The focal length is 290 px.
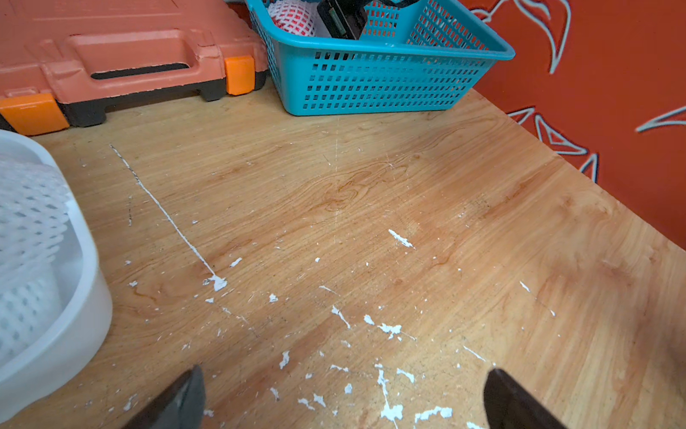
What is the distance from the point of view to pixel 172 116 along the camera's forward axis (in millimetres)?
321

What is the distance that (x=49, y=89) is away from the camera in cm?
24.7

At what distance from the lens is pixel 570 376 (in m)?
0.250

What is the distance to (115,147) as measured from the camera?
27.8 centimetres

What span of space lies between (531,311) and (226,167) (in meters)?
0.334

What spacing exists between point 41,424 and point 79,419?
1.7 cm

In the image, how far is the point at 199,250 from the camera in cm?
23.9

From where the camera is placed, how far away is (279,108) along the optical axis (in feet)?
1.227

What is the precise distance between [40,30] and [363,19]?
314mm

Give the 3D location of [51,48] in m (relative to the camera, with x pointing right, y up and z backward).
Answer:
(-0.248, 0.131, -0.250)

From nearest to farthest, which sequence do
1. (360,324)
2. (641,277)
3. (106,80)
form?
(360,324), (106,80), (641,277)

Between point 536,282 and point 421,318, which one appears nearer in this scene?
point 421,318

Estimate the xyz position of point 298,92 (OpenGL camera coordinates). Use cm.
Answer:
(-5.1, 13.0, -33.4)

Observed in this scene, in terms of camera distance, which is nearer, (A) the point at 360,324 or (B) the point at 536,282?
(A) the point at 360,324

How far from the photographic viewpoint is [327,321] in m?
0.229

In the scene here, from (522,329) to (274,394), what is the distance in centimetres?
22.7

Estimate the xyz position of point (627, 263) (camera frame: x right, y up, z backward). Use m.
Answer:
(0.361, -0.059, -0.359)

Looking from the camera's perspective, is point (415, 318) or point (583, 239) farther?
point (583, 239)

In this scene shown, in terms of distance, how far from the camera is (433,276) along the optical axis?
279mm

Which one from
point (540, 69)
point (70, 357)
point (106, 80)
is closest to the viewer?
point (70, 357)

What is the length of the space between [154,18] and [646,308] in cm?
62.5

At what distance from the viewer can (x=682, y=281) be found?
1.193 feet

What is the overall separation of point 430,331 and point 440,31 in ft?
1.551
